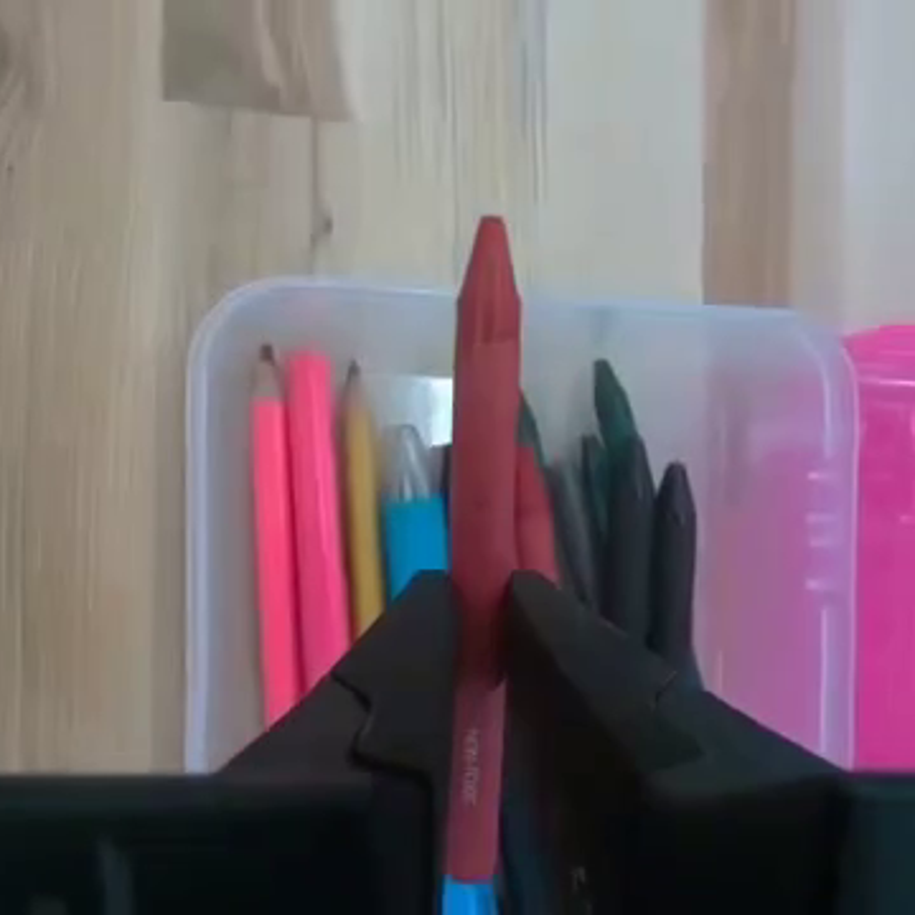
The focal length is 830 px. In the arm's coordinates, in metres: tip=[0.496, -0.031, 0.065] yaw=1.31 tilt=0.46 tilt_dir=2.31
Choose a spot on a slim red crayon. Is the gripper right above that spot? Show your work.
Slim red crayon: pixel (486, 385)
Where the gripper would land: (365, 556)
Offset right in the picture: about -0.004 m
Offset up in the picture: about 0.027 m
Picture right, in the arm's axes = (cos(yaw), sin(yaw)) = (cos(1.31), sin(1.31)) = (0.258, 0.966)
Picture up, in the arm's axes = (-sin(yaw), cos(yaw)) = (-0.966, 0.258)
Move = offset right * picture right + offset up * picture up = -0.004 * (0.258, 0.966) + 0.027 * (-0.966, 0.258) = (-0.027, 0.003) m
New position = tip + move = (0.496, -0.031) + (-0.027, 0.003) = (0.469, -0.028) m
Distance to move = sqrt((-0.027)^2 + 0.003^2) = 0.027 m
Lined up (within 0.02 m)? 0.027 >= 0.02, so no
